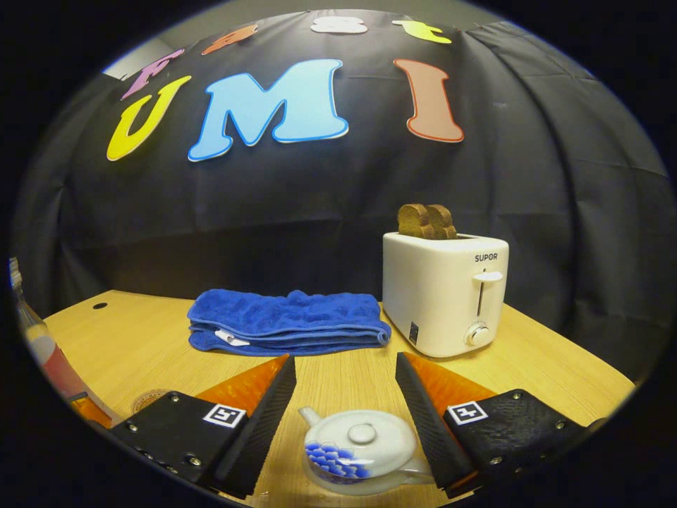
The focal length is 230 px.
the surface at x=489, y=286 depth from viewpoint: 21.6 cm.
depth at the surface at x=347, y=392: 19.5 cm.
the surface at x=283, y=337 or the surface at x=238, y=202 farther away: The surface at x=238, y=202.
